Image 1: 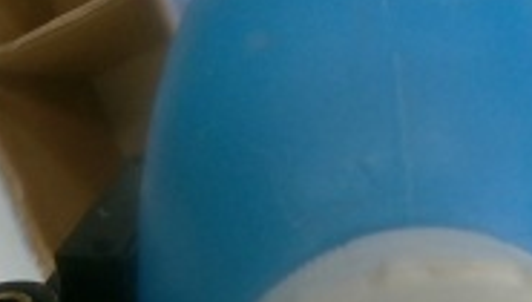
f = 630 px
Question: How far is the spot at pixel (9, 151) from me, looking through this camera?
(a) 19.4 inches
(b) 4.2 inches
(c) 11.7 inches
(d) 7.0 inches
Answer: (c) 11.7 inches

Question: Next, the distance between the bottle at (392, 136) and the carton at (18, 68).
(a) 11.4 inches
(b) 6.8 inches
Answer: (a) 11.4 inches

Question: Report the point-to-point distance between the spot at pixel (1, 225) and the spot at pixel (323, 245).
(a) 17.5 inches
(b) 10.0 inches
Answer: (a) 17.5 inches

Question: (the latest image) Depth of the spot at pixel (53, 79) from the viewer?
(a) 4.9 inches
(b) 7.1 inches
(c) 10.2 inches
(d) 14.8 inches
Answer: (d) 14.8 inches

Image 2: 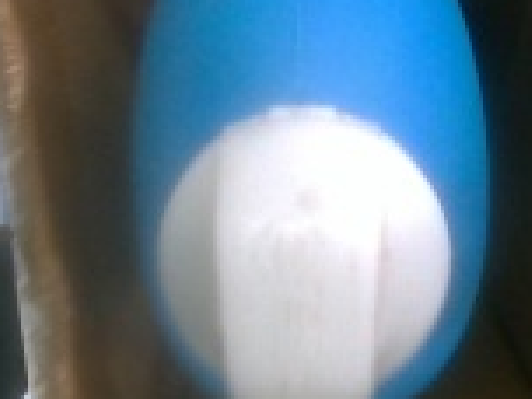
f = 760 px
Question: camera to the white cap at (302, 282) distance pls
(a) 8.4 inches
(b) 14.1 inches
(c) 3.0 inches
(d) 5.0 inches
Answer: (c) 3.0 inches

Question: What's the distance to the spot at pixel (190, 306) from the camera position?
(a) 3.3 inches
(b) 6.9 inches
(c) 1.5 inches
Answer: (a) 3.3 inches

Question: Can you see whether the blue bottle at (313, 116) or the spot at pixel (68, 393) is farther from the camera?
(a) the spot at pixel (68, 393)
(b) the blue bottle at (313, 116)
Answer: (a) the spot at pixel (68, 393)

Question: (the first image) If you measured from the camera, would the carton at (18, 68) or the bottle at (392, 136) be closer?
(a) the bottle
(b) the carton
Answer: (a) the bottle

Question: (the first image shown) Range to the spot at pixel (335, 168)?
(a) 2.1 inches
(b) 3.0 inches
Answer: (b) 3.0 inches

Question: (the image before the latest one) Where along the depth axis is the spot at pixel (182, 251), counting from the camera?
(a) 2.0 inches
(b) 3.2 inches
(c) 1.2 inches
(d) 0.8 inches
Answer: (b) 3.2 inches

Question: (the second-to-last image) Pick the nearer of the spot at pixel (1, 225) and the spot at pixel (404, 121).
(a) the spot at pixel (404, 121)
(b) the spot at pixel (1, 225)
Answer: (a) the spot at pixel (404, 121)

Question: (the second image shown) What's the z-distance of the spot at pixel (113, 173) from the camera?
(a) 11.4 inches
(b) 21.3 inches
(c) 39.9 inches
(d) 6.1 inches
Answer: (d) 6.1 inches

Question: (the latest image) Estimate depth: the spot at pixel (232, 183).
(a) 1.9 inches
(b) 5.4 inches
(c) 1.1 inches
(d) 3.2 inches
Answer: (d) 3.2 inches

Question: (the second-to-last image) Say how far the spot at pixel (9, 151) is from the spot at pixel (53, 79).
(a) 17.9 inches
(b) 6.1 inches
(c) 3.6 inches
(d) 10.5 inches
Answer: (c) 3.6 inches

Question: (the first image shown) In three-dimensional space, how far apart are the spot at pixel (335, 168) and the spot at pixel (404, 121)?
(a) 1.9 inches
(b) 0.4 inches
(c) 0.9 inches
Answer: (b) 0.4 inches

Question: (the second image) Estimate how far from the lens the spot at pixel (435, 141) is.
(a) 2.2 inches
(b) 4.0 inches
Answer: (b) 4.0 inches

